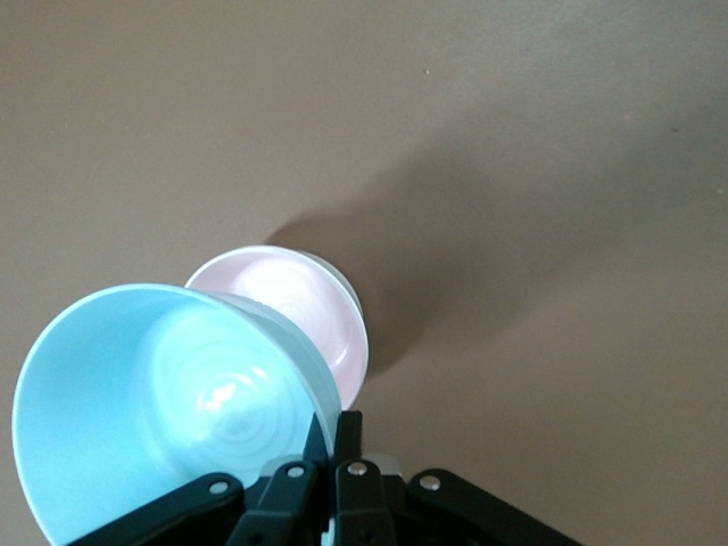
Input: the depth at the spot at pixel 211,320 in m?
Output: 0.183 metres.
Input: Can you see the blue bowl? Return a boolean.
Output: True
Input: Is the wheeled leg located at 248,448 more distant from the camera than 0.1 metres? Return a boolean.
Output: I can't answer that: there isn't a wheeled leg in the photo.
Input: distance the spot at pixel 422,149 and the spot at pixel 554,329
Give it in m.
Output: The distance is about 0.137 metres.
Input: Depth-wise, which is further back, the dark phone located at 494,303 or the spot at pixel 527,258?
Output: This image doesn't seem to have a dark phone in it.
